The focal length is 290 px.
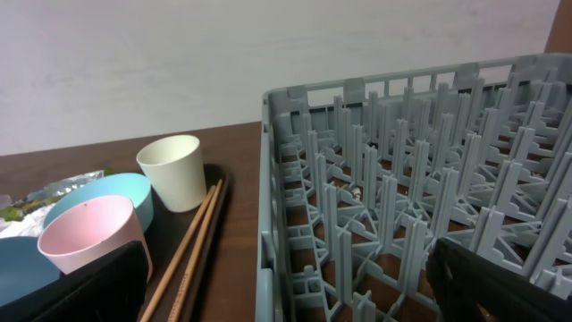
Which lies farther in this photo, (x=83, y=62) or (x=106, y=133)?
(x=106, y=133)

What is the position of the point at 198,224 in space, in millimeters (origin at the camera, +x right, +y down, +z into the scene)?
(-103, 79, 352)

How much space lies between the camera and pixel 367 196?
33.3cm

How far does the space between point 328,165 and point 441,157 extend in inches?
5.91

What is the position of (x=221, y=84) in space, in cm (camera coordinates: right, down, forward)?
(-12.3, -14.8, 57.1)

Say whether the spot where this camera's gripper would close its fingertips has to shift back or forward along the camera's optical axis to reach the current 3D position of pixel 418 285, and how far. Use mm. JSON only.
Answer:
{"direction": "forward", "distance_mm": 150}

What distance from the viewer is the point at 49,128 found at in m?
0.609

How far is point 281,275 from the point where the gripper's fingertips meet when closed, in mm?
132

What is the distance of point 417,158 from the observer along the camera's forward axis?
305 millimetres

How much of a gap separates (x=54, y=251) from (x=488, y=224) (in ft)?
1.154

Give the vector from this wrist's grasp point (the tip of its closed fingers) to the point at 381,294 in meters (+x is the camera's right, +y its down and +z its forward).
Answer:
(0.084, 0.081, 0.153)

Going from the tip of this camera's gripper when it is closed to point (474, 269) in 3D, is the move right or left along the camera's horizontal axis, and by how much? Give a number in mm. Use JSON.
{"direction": "right", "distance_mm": 49}

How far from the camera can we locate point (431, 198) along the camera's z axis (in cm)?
32.9

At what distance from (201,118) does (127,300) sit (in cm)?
55.3

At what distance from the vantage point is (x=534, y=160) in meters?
0.383

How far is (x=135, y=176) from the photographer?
1.261 ft

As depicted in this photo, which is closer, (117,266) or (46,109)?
(117,266)

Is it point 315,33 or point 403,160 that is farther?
point 315,33

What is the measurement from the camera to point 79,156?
0.580 m

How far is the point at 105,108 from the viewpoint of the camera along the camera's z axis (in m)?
0.590

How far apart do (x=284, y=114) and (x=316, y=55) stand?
14.7 centimetres

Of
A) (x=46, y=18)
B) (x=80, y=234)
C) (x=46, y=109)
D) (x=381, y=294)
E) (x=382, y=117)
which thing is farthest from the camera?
(x=46, y=109)

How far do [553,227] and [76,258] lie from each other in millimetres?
365

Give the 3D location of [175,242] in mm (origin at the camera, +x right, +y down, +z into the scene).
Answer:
(-124, 96, 333)

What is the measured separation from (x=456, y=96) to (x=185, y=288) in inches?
17.03

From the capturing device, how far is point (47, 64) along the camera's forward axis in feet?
1.783

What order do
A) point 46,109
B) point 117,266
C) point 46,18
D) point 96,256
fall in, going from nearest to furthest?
1. point 117,266
2. point 96,256
3. point 46,18
4. point 46,109
